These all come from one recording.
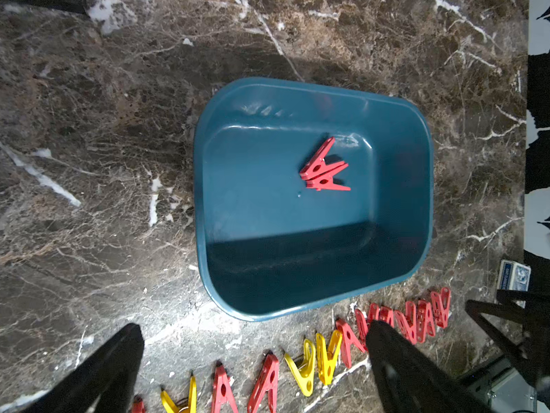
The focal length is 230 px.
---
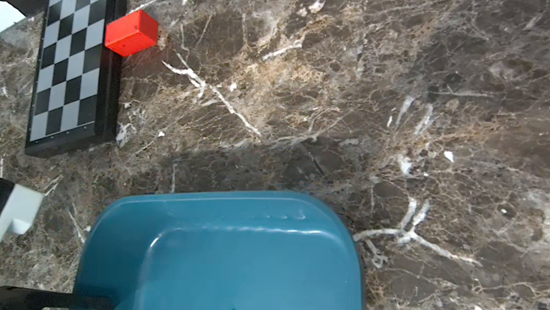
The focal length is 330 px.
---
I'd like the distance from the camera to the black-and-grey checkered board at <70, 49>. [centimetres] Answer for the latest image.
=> ~43.7 centimeters
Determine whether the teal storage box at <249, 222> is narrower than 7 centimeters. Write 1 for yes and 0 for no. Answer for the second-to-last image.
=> 0
